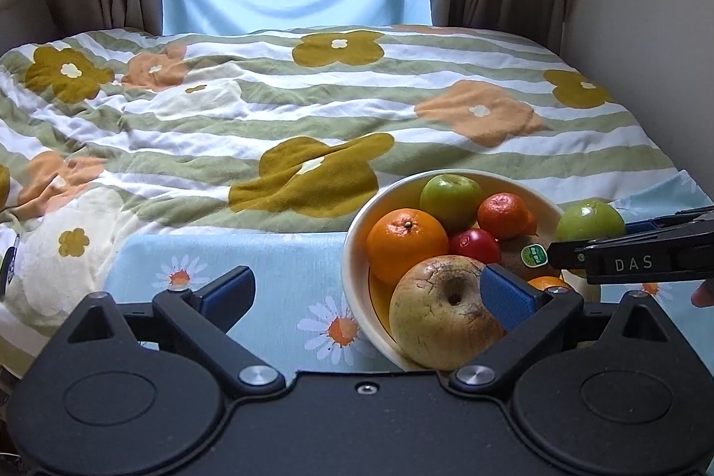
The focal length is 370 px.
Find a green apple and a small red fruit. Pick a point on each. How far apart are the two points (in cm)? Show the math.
Green apple: at (451, 199), depth ≈ 28.2 cm
Small red fruit: at (475, 243), depth ≈ 24.4 cm
Gap in the image plane ≈ 3.1 cm
Depth gap = 28.2 − 24.4 = 3.8 cm
Total distance = √(gap in the image plane² + depth gap²) = √(3.1² + 3.8²) = 4.9 cm
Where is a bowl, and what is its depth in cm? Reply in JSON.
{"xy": [368, 297], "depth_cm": 25.3}
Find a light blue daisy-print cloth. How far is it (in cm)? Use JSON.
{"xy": [300, 323], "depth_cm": 25.6}
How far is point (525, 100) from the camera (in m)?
0.849
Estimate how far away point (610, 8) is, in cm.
94.3
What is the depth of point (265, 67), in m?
0.934
